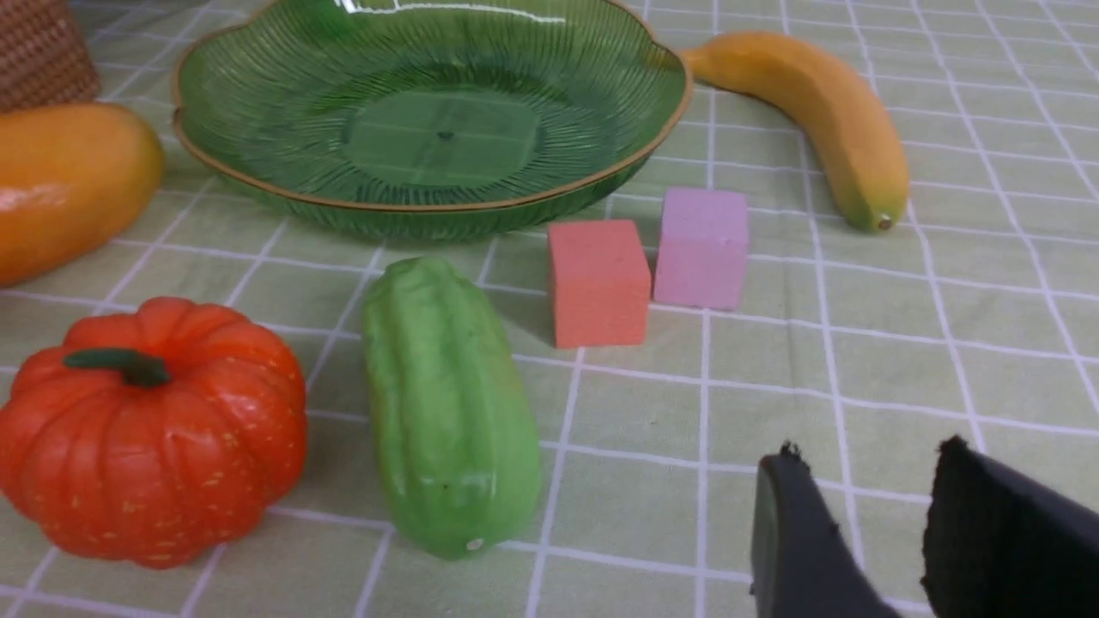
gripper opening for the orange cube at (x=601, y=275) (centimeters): 4
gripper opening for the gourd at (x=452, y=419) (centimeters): 5
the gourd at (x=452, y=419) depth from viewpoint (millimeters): 223
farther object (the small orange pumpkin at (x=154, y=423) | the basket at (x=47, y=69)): basket
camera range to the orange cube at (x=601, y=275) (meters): 0.28
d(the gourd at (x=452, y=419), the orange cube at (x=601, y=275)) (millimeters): 88
